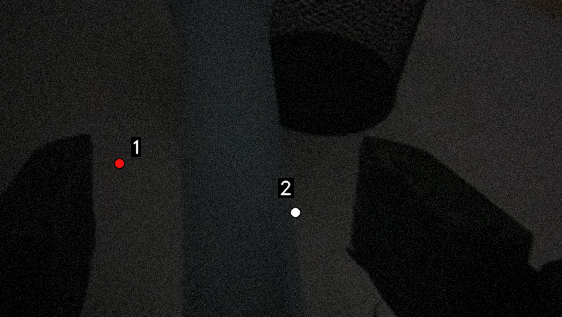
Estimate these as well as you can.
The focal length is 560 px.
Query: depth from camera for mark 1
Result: 10.0 inches
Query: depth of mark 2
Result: 9.7 inches
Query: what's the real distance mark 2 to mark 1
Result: 3.3 inches
